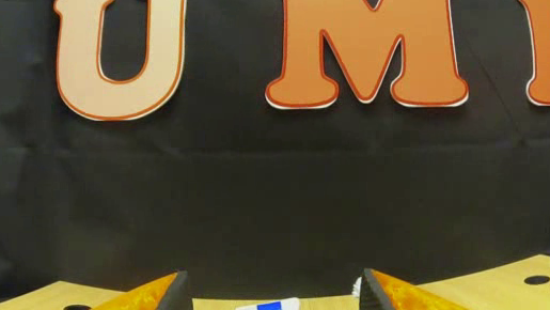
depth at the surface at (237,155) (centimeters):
52.7
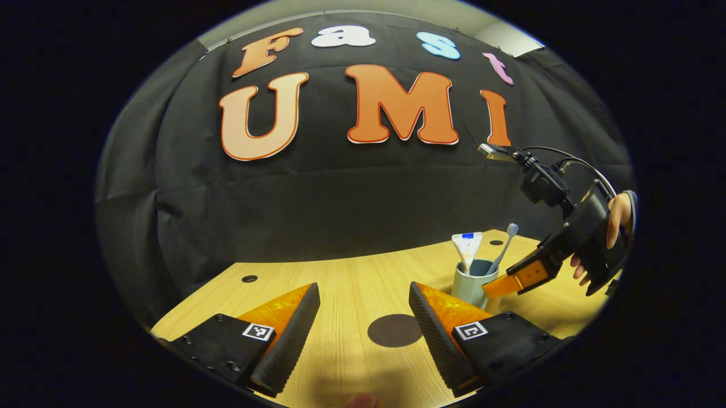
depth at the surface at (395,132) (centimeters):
49.4
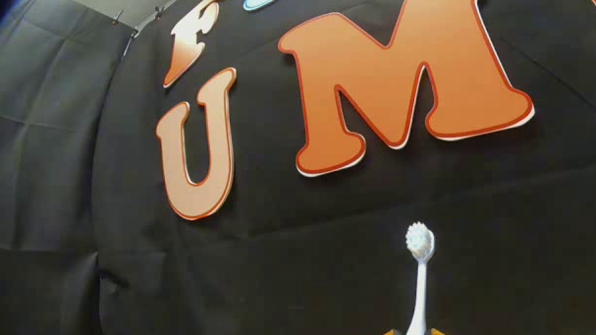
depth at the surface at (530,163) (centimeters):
33.8
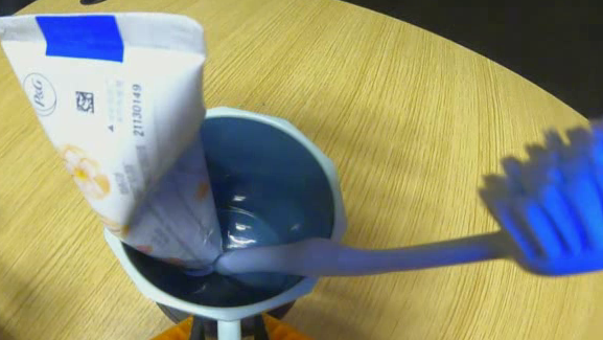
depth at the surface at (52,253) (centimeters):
18.7
